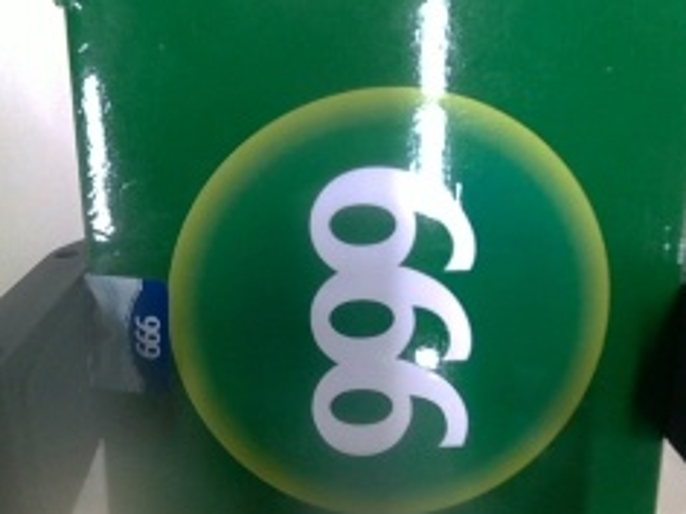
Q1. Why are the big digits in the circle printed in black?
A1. They're not black; they're white or pale lavender.

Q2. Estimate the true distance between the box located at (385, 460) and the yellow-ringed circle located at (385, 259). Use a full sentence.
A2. A straight line from the box located at (385, 460) to the yellow-ringed circle located at (385, 259) would be 1.1 inches long.

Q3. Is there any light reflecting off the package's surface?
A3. Yes, bright white streaks of glare show on it.

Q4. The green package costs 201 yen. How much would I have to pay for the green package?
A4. 201 yen

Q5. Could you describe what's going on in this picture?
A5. A shiny green package fills most of the view, with a large circle edged in yellow-green and three big pale digits printed sideways inside it. A small blue and pale patch with similar digits sits near the left edge. Dark gripper parts show at the sides, and bright light reflects off the glossy surface.

